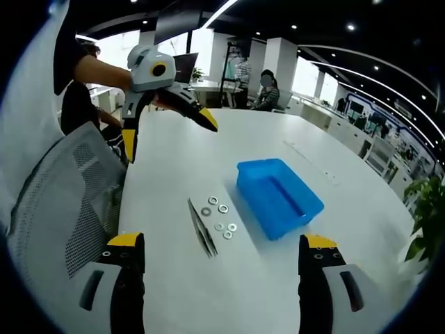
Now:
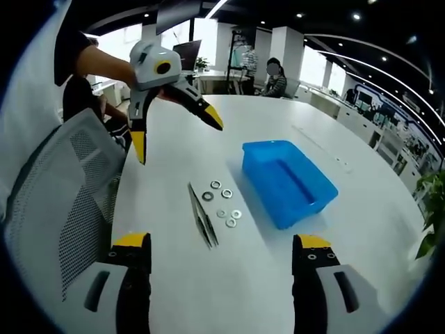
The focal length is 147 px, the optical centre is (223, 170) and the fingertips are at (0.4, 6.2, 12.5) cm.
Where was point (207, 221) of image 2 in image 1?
[207, 233]
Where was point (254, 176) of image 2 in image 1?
[248, 192]
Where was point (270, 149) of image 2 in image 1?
[262, 167]
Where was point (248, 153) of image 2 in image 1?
[242, 171]
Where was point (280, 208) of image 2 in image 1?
[271, 221]
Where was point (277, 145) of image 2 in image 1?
[269, 163]
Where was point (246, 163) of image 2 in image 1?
[240, 180]
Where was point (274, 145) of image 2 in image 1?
[266, 163]
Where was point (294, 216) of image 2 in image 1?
[284, 228]
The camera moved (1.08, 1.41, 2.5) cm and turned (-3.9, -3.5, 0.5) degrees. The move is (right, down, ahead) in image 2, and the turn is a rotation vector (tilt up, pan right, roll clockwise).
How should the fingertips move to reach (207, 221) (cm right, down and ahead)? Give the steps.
In image 1: (207, 233)
Lens distortion: too large to triangulate
Estimated depth ≈ 20.3 cm
Right of the camera ≈ -2.2 cm
Down from the camera ≈ 7.4 cm
Offset = (right, down, depth) − fingertips = (-2.2, 7.4, 20.3) − (0.4, 6.2, 12.5) = (-2.6, 1.2, 7.8) cm
Would closing now pinch that exact spot? no
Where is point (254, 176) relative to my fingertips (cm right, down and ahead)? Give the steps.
In image 1: (248, 192)
Lens distortion: small
Corrected for the turn = (248, 192) rotated by (3.9, 3.5, -0.5) degrees = (257, 182)
Shift in y = 182 − 176 = 6 px, too small to triangulate
Estimated depth ≈ 25.3 cm
Right of the camera ≈ 5.5 cm
Down from the camera ≈ 1.1 cm
Offset = (right, down, depth) − fingertips = (5.5, 1.1, 25.3) − (0.4, 6.2, 12.5) = (5.1, -5.1, 12.8) cm
Would closing now pinch that exact spot? no
